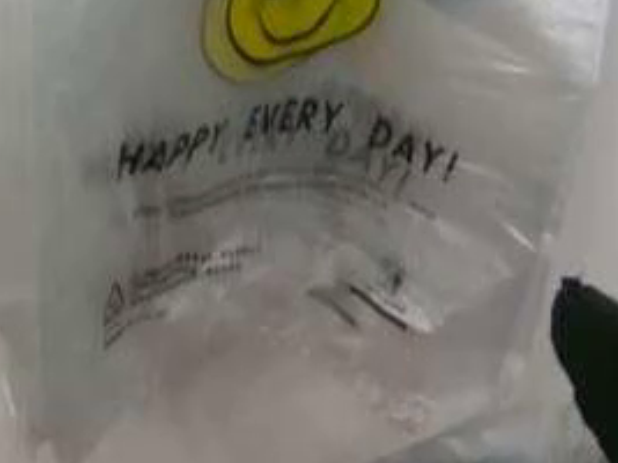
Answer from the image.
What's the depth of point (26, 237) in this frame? That's 30.7 cm.
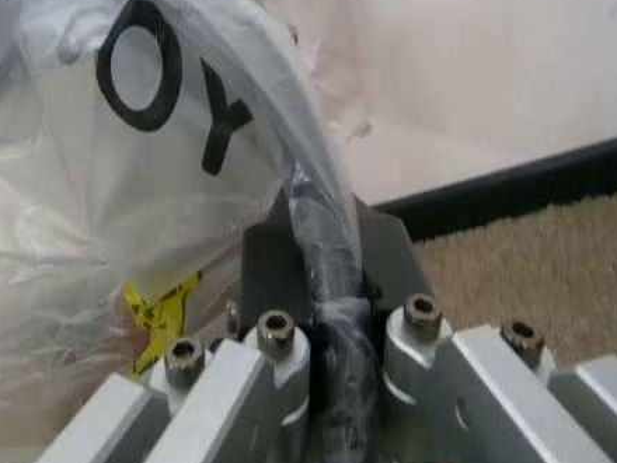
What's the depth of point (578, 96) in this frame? That's 43.7 cm.
